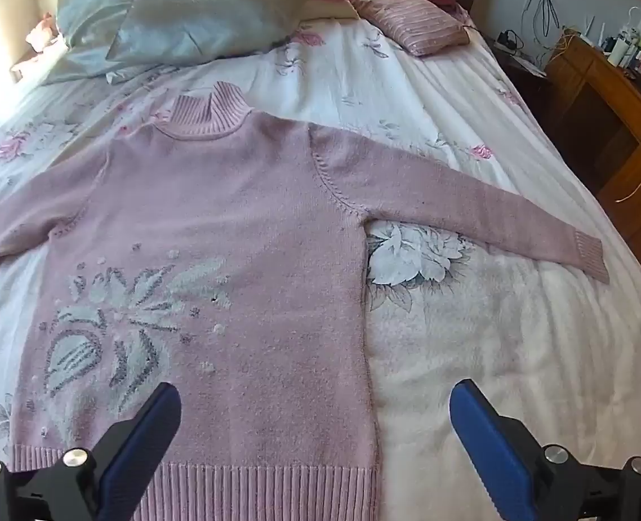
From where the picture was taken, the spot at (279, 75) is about 652 mm away.
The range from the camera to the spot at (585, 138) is 1723 mm.
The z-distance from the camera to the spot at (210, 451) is 291 mm.
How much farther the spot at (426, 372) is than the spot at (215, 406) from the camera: 48 mm.
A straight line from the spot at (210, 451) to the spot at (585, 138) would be 2589 mm long.
